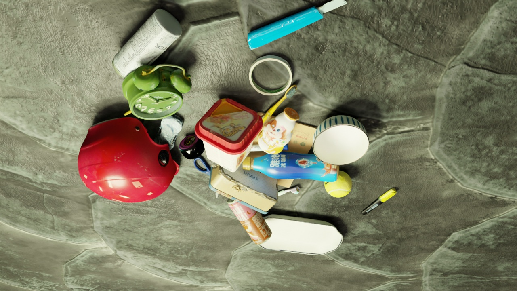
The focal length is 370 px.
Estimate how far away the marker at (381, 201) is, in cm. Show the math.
Edge pixels: (361, 213), (396, 189)
Physical span across the view ≈ 11.1 cm
Span in pixels = √((396 - 361)² + (213 - 189)²) = 42 px
Distance = focal length × physical span / span in pixels = 370 × 11.1 / 42 = 97.8 cm
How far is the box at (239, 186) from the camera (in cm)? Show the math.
Edge pixels: (211, 170), (277, 200)
Physical span across the view ≈ 17.6 cm
Span in pixels = √((277 - 211)² + (200 - 170)²) = 72 px
Distance = focal length × physical span / span in pixels = 370 × 17.6 / 72 = 90.4 cm
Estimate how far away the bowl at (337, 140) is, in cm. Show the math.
Edge pixels: (312, 141), (369, 141)
Physical span across the view ≈ 12.1 cm
Span in pixels = 369 - 312 = 57 px
Distance = focal length × physical span / span in pixels = 370 × 12.1 / 57 = 78.5 cm
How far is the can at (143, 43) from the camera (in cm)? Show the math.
Edge pixels: (174, 17), (117, 73)
Physical span across the view ≈ 14.8 cm
Span in pixels = √((174 - 117)² + (73 - 17)²) = 80 px
Distance = focal length × physical span / span in pixels = 370 × 14.8 / 80 = 68.5 cm
